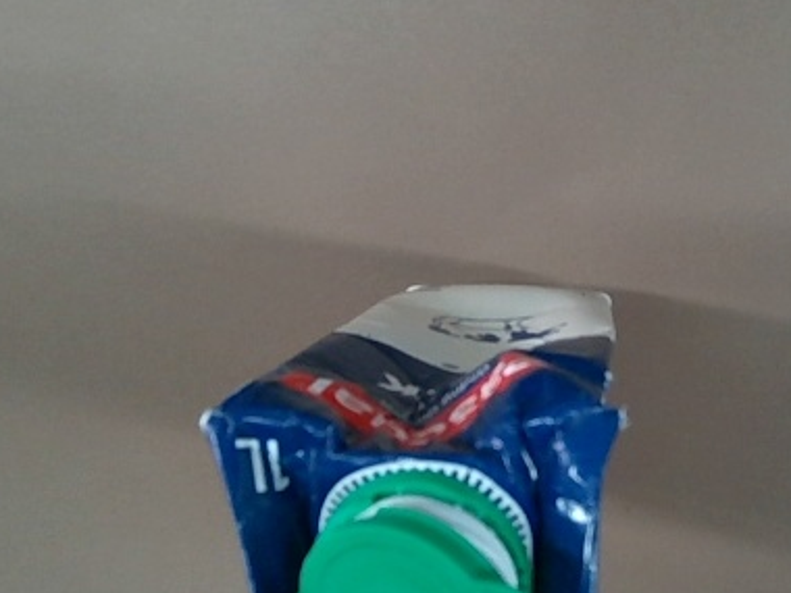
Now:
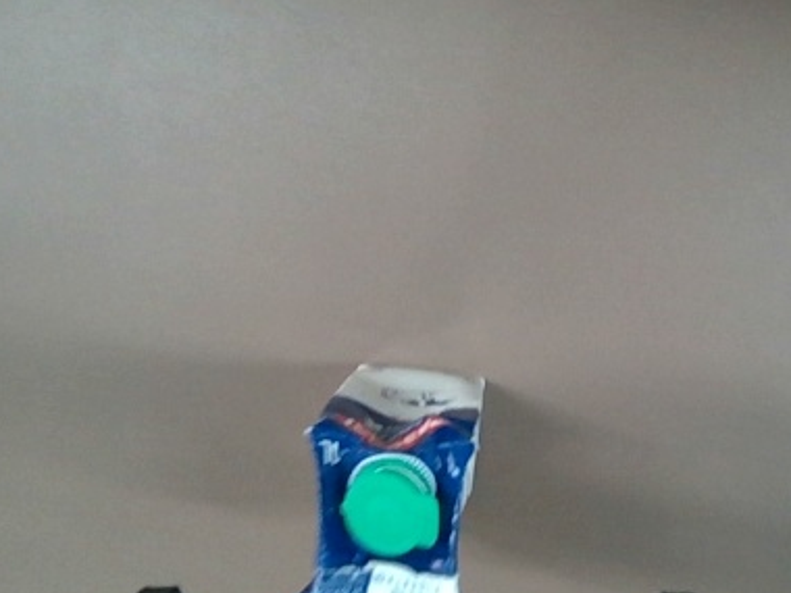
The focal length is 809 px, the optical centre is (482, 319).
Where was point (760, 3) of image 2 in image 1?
out of view
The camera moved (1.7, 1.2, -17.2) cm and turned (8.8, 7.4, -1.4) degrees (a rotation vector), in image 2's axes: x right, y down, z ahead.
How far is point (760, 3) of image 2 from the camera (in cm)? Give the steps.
Match in image 1: out of view, so can't triangulate
Estimated depth ≈ 46.1 cm
